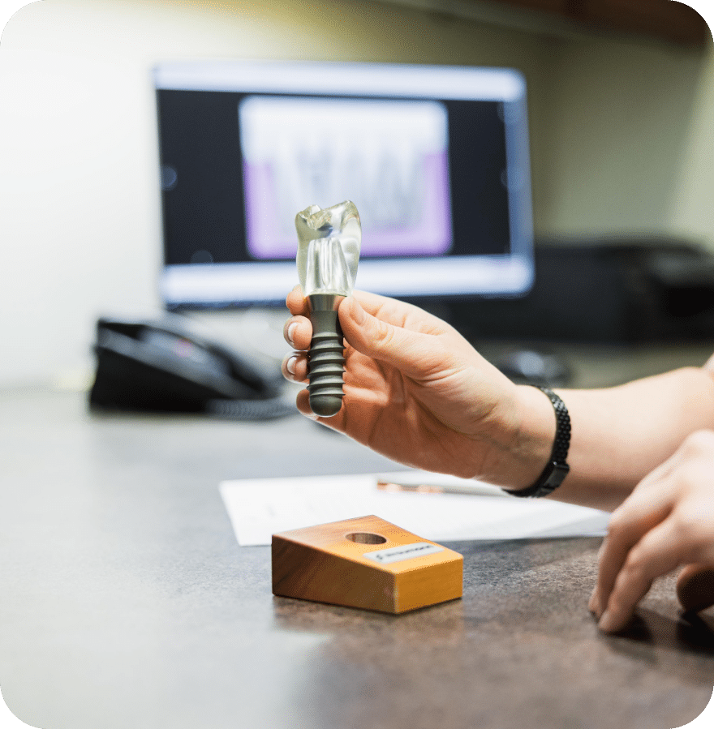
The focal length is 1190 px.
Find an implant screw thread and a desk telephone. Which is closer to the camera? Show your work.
Implant screw thread: pixel (325, 364), depth ≈ 64.5 cm
Desk telephone: pixel (178, 372), depth ≈ 126.6 cm
Compare the depths: 64.5 < 126.6
Closer to the camera: implant screw thread
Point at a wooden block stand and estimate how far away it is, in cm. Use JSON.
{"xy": [365, 567], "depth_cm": 60.7}
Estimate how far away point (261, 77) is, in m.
1.311
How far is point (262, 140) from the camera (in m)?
1.309
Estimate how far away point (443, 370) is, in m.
0.709
